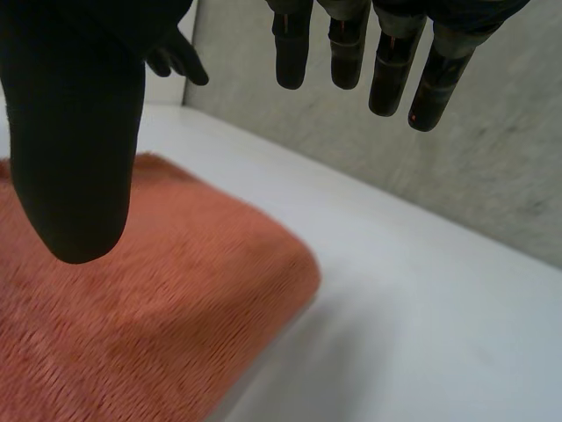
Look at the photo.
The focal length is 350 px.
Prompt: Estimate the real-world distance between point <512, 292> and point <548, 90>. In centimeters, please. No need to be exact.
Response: 29 cm

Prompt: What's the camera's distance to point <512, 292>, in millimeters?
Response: 441 mm

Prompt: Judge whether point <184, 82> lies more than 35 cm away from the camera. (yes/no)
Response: yes

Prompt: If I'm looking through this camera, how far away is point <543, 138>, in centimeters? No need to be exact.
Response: 50 cm

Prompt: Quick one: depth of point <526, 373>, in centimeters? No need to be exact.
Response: 33 cm

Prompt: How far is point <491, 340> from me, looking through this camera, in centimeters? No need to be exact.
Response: 36 cm

